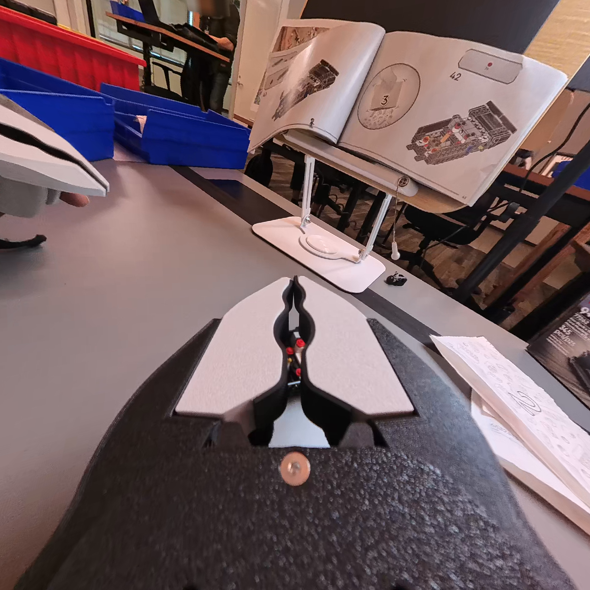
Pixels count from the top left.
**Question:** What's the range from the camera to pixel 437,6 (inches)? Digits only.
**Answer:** 10.5

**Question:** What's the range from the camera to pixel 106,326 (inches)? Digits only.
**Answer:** 8.3

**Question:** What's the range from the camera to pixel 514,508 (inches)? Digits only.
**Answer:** 1.9

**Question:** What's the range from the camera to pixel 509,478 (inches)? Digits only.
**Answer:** 8.3

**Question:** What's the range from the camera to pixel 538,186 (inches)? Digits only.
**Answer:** 45.1

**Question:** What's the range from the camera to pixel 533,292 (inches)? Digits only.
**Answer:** 111.5

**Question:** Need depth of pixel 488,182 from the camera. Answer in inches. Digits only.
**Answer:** 9.9

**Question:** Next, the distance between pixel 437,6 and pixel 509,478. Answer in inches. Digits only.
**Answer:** 18.6

